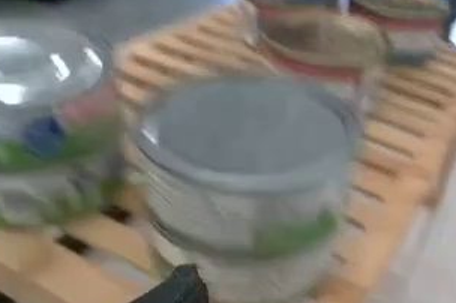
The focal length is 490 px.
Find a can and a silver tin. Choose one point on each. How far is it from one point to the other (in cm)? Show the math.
Can: pixel (248, 137), depth ≈ 17.9 cm
Silver tin: pixel (3, 81), depth ≈ 19.0 cm
Difference across the image ≈ 10.1 cm
Depth difference = 19.0 - 17.9 = 1.1 cm
Straight-line distance = √(difference across the image² + depth difference²) = √(10.1² + 1.1²) = 10.2 cm
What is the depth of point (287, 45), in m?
0.304
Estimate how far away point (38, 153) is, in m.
0.193
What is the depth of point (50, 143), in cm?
19.3
